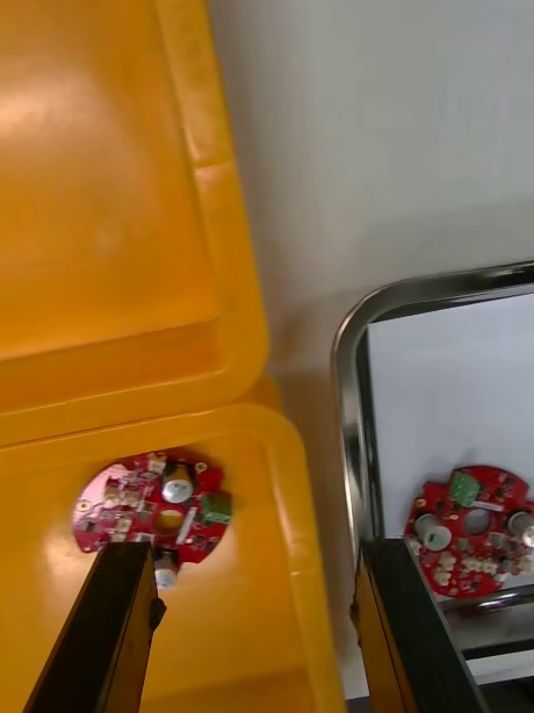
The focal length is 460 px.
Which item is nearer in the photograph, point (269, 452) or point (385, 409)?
point (269, 452)

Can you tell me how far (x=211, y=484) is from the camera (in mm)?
273

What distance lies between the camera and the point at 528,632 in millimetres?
302

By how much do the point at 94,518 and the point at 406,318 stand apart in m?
0.210

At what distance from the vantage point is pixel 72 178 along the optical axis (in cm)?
21.6

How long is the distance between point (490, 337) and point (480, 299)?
25mm

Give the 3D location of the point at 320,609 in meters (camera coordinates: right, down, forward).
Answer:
(0.027, 0.126, 0.231)

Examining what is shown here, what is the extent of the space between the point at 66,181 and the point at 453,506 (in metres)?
0.288

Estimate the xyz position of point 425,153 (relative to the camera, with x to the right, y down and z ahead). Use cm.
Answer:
(8.0, -10.3, 22.8)

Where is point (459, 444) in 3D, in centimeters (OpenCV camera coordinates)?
(11.7, 5.4, 28.2)

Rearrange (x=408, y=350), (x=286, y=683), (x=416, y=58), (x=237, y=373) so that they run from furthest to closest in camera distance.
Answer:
1. (x=286, y=683)
2. (x=408, y=350)
3. (x=416, y=58)
4. (x=237, y=373)

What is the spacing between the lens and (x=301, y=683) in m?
0.339

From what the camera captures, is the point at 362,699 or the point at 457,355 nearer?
the point at 457,355

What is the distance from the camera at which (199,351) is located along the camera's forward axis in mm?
210

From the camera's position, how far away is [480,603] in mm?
317

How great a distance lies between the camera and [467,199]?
0.237m

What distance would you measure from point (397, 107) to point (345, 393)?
0.144m

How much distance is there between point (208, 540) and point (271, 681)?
137 millimetres

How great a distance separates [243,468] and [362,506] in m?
0.072

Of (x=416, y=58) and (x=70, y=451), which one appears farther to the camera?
(x=416, y=58)

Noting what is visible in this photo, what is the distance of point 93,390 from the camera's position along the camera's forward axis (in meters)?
0.190

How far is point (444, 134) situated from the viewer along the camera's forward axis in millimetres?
225

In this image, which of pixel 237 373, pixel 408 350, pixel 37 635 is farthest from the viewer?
pixel 37 635
